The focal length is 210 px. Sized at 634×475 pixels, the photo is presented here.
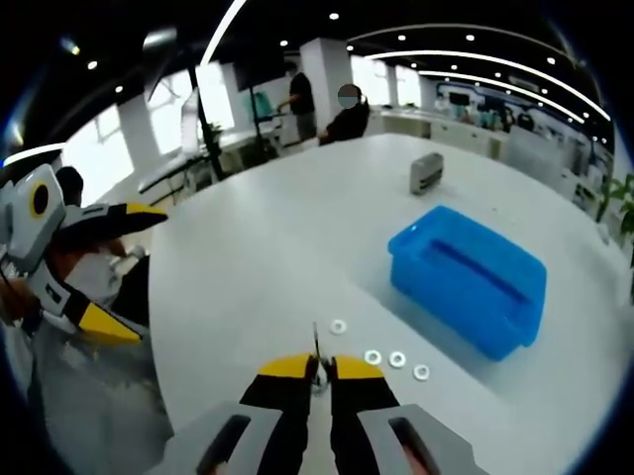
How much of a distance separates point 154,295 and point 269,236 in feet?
0.718

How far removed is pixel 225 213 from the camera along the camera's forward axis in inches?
16.51

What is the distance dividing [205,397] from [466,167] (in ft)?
2.549

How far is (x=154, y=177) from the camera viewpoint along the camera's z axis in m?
0.522

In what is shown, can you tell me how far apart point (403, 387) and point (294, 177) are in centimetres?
50.6

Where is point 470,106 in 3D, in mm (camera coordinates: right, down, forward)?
(3304, -3198, 2871)

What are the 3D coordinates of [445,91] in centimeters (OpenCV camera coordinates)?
(302.8, -387.0, 326.4)

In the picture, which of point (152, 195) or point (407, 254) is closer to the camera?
point (407, 254)

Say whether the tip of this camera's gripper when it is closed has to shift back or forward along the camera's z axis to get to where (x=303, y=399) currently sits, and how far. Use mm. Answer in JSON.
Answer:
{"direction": "back", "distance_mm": 65}

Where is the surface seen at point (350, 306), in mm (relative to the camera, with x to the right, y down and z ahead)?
(31, 57, 210)

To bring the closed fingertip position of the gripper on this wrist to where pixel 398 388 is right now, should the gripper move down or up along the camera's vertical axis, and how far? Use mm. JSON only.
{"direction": "down", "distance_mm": 51}

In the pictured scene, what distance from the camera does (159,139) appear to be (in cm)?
235.4

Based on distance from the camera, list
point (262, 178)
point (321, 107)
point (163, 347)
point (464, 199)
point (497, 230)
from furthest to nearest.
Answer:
point (321, 107) > point (262, 178) > point (464, 199) > point (497, 230) > point (163, 347)

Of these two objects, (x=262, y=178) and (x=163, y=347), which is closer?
(x=163, y=347)

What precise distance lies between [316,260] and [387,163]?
1.372 feet

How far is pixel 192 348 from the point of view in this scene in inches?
7.16

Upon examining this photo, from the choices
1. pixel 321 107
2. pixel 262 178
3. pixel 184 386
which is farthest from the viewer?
pixel 321 107

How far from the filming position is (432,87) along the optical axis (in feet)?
11.626

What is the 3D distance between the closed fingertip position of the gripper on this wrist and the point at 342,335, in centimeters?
6.4

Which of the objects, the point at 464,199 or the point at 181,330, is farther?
the point at 464,199

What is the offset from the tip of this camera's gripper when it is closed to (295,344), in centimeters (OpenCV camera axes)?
(-2.7, 2.6, 5.7)

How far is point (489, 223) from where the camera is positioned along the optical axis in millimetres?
283

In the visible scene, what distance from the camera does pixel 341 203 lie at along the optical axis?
1.238 feet

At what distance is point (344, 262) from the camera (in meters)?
0.260

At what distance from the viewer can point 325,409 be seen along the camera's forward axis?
0.133m

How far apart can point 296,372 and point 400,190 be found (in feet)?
1.332

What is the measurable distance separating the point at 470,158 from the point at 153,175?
3.931 ft
